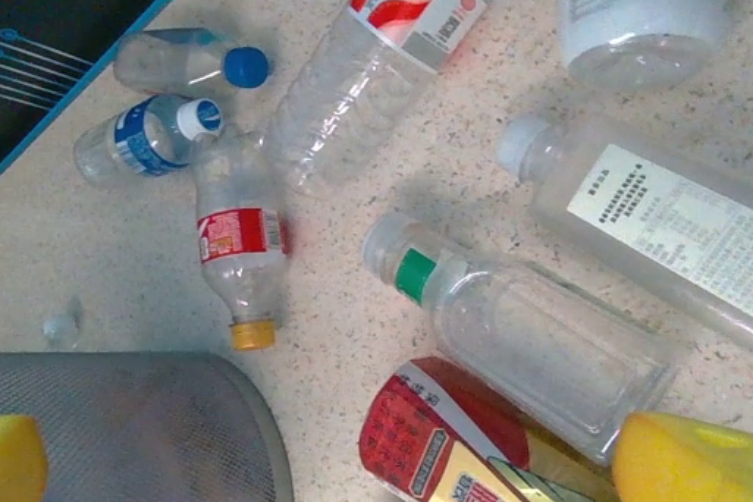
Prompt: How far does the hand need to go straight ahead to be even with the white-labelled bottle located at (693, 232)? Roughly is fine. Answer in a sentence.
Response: That'd be 125 mm.

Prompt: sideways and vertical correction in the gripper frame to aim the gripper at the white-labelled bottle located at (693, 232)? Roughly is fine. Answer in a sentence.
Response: You'd move 139 mm to the right and 24 mm down.

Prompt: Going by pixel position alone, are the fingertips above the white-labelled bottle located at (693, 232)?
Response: No.

